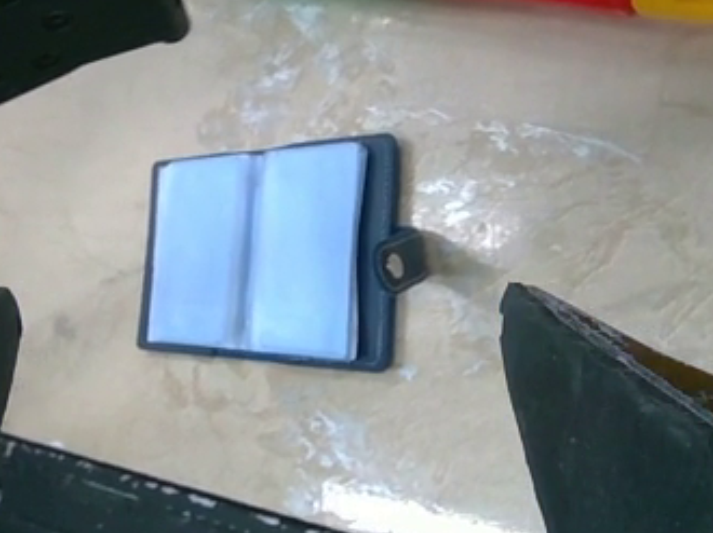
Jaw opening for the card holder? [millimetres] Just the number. 101
